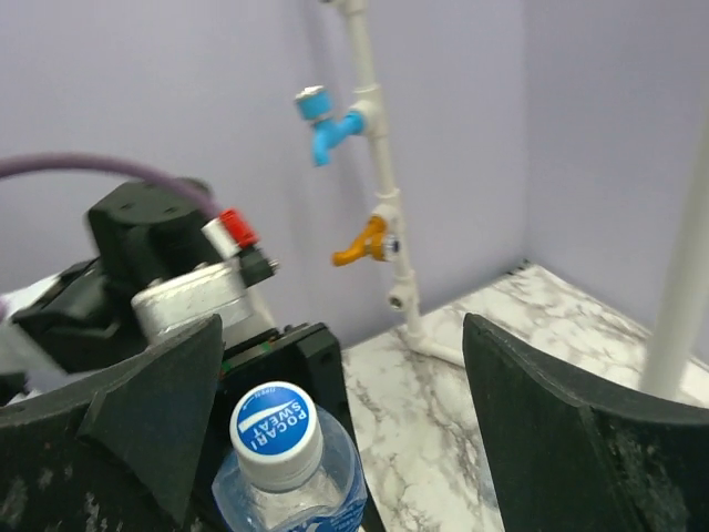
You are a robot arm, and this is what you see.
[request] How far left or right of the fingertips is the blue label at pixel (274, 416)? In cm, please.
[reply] 2.2 left
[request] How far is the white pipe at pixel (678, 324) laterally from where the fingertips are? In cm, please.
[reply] 21.8 right
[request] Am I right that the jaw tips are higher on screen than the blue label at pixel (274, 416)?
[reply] yep
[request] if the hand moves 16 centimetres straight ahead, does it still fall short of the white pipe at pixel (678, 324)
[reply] nope
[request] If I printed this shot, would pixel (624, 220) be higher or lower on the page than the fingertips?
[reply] higher
